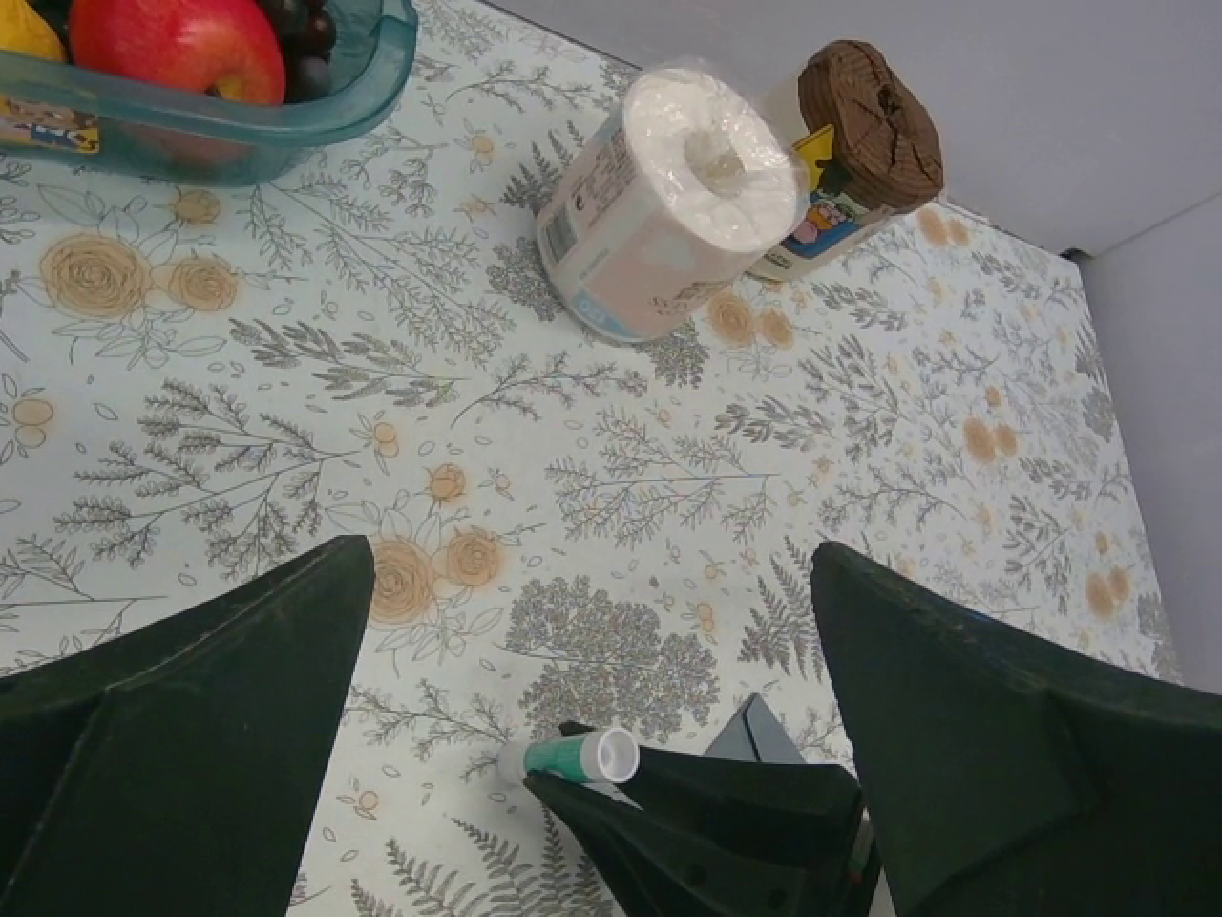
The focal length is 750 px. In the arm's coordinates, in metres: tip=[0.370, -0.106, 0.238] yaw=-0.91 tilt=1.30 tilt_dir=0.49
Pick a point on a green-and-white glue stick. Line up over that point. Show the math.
Green-and-white glue stick: pixel (604, 755)
Spot straight below the gripper: (332, 664)
Error right in the image: about 0.086 m
Error up in the image: about -0.036 m
Image right, in the arm's axes = (cos(yaw), sin(yaw)) = (cos(-0.91), sin(-0.91)) = (0.614, -0.790)
Image up, in the arm's axes = (-sin(yaw), cos(yaw)) = (0.790, 0.614)
Move = error right * image right + error up * image up = 0.086 * (0.614, -0.790) + (-0.036) * (0.790, 0.614) = (0.024, -0.090) m
Goal = tip + move = (0.370, -0.106) + (0.024, -0.090) = (0.394, -0.196) m
Length of the move = sqrt(0.024^2 + (-0.090)^2) = 0.093 m
Already lined up (within 0.02 m)? 0.093 >= 0.02, so no
